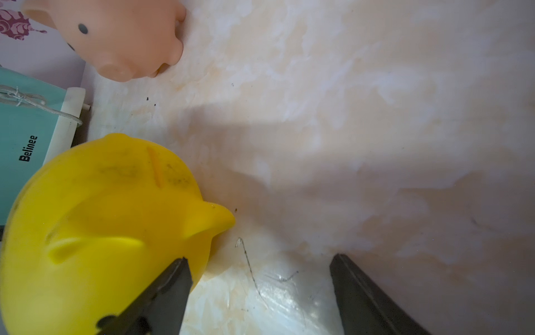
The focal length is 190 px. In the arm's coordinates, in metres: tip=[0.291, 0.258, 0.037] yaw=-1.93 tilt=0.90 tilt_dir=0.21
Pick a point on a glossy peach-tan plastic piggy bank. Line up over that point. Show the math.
Glossy peach-tan plastic piggy bank: at (119, 34)
Going straight down, the gripper lands at: (286, 258)
Error right in the picture ~ -0.125 m
Error up in the picture ~ 0.171 m
Picture right, in the arm's axes = (cos(yaw), sin(yaw)) = (cos(-1.93), sin(-1.93)) = (-0.352, -0.936)
Picture up, in the arm's axes = (-sin(yaw), cos(yaw)) = (0.936, -0.352)
Move = error right * picture right + error up * picture up = -0.125 * (-0.352, -0.936) + 0.171 * (0.936, -0.352) = (0.204, 0.057) m
Target = tip + move = (0.291, 0.258) + (0.204, 0.057) = (0.495, 0.315) m
Distance to move = sqrt(0.204**2 + 0.057**2) = 0.212 m
Lined up before moving (within 0.02 m)? 0.212 >= 0.02, so no
